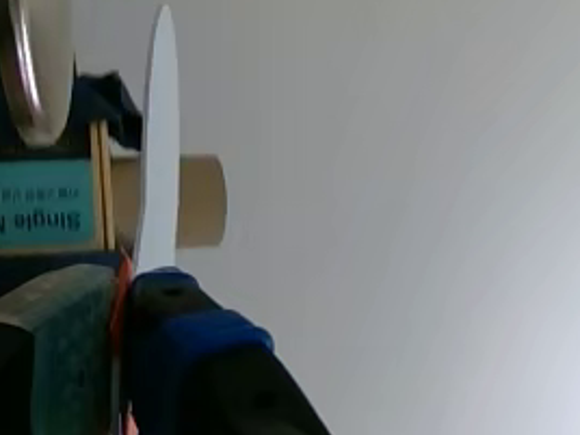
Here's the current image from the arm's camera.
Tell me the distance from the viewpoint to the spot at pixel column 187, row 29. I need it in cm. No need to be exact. About 104 cm.
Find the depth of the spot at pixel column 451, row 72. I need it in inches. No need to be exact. It's about 44 in away.
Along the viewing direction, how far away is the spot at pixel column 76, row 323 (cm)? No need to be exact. Estimated at 11 cm.
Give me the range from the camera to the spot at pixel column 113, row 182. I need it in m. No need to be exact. The camera is 0.67 m from the spot at pixel column 113, row 182.
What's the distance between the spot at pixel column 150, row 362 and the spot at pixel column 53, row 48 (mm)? ~63 mm
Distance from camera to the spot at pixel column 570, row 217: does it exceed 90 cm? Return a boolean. True
